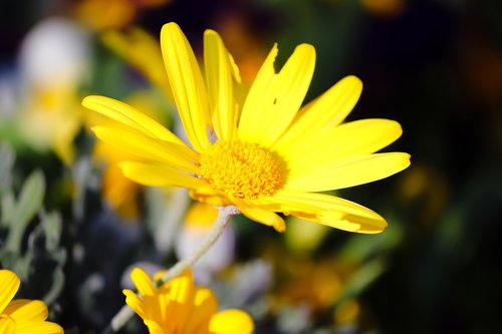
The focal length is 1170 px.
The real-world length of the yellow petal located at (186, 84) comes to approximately two centimetres.
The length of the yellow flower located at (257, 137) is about five centimetres.
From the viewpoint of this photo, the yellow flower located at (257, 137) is twenty centimetres away.
